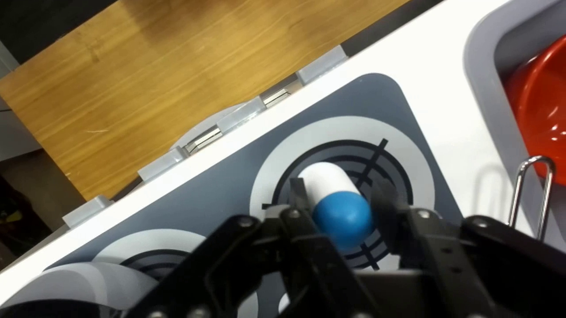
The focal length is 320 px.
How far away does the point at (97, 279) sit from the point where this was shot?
Roughly 18.3cm.
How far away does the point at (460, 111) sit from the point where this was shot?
Roughly 19.2cm.
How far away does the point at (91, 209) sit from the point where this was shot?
Roughly 24.3cm.
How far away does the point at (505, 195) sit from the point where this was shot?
Roughly 20.8cm.
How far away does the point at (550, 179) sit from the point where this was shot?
Roughly 18.1cm.
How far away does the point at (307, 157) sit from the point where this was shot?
Roughly 19.5cm.
